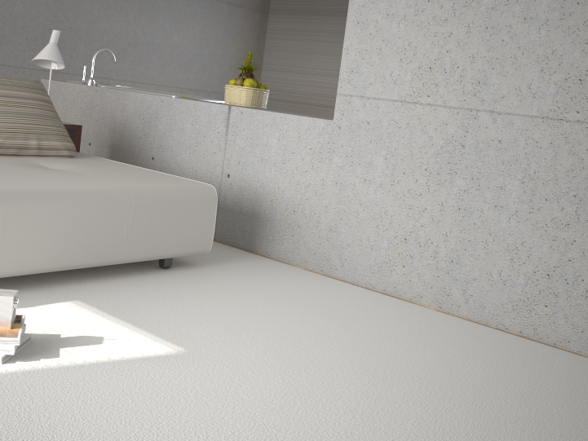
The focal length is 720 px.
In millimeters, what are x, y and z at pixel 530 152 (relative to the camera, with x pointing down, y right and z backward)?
(-370, 1278, -3876)

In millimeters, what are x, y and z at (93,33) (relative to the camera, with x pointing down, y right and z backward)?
(-2141, -2293, -8109)

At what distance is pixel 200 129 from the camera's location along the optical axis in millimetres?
5453

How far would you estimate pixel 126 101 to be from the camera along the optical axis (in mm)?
5985

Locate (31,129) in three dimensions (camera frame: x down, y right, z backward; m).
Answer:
(-0.60, -1.73, -4.73)

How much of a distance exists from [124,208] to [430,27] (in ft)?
6.75

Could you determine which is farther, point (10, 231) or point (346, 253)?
point (346, 253)

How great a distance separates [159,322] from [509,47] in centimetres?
236

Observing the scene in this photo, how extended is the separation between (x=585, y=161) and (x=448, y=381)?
55.5 inches

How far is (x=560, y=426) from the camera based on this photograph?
2.82m

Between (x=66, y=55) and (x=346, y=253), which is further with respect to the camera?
(x=66, y=55)

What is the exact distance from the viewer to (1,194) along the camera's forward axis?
11.1 feet

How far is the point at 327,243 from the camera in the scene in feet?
15.6

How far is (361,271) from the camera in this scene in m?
4.60

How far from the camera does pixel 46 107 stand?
4.95 m

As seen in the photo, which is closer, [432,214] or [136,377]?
[136,377]

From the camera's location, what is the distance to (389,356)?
3.36m

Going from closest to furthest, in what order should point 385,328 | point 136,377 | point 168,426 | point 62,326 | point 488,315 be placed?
point 168,426 → point 136,377 → point 62,326 → point 385,328 → point 488,315

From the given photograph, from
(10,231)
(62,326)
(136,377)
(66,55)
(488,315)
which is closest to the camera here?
(136,377)

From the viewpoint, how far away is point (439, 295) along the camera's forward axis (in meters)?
4.27

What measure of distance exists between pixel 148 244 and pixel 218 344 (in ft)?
3.63

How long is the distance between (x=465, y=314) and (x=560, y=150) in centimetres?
107

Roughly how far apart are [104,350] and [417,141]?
224cm
